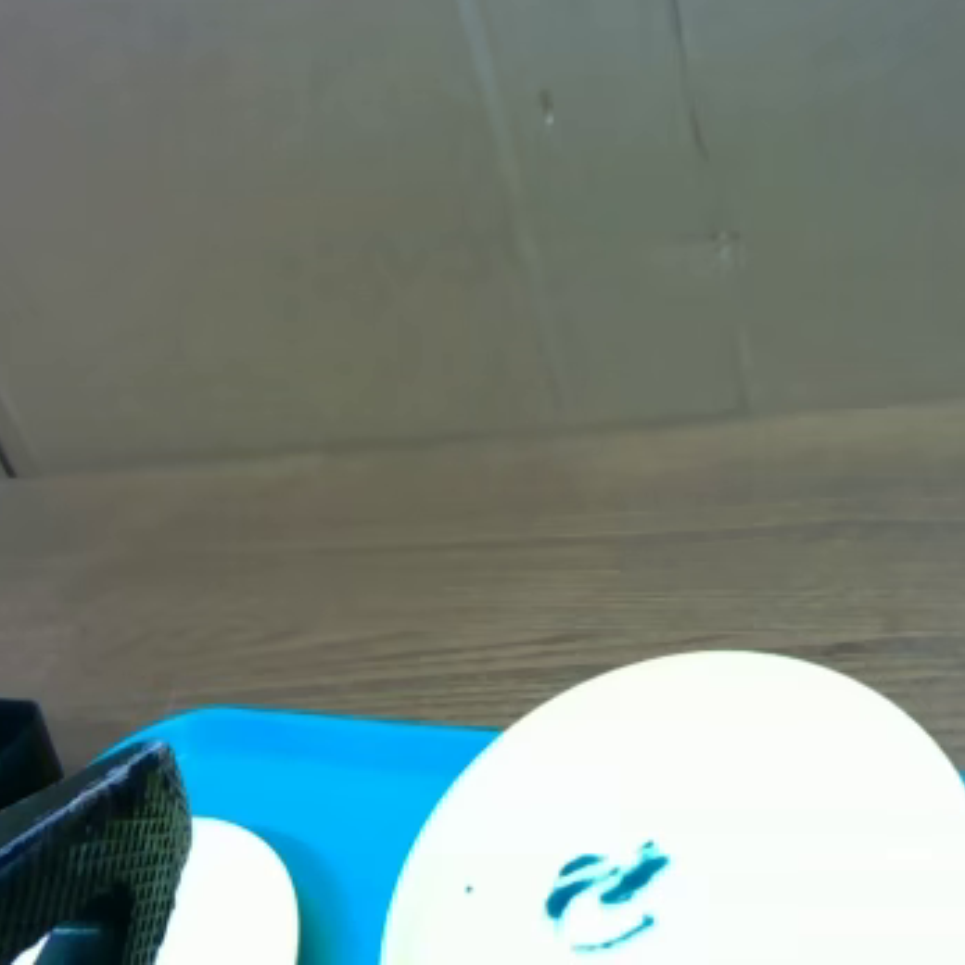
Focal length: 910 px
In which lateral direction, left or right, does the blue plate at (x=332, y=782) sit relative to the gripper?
Left

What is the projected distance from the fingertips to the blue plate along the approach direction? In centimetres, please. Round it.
23cm

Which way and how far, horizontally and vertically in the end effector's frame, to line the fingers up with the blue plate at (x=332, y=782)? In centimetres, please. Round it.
12cm left, then 22cm down

